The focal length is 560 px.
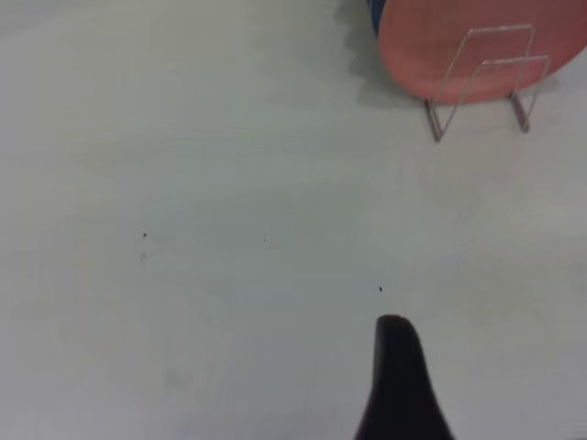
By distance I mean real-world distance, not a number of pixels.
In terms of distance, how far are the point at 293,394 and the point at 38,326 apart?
0.223 m

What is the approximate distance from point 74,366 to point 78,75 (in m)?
0.299

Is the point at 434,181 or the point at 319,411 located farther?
the point at 434,181

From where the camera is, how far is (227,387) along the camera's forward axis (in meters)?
0.451

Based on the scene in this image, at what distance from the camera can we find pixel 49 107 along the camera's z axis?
0.568 m

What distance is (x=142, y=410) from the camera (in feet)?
1.464

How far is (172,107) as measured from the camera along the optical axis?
565 mm

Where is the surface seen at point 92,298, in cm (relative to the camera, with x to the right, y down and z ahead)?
(-17.8, 6.2, 48.5)

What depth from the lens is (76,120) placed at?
561 mm

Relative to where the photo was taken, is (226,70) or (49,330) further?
(226,70)

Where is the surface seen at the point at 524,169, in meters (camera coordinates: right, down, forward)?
(0.208, -0.054, 0.526)

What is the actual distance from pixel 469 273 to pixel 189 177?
0.269 metres

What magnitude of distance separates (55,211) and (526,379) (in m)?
0.431

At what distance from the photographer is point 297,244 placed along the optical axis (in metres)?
0.501

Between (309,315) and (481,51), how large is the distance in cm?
28.4

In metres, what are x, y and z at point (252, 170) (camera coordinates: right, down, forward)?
(-0.045, -0.053, 0.533)

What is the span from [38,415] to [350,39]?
458 millimetres

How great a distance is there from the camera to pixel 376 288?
482 millimetres

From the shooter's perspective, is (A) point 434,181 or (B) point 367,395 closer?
(B) point 367,395

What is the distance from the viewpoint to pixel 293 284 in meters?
0.485

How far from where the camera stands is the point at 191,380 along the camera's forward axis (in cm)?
45.4
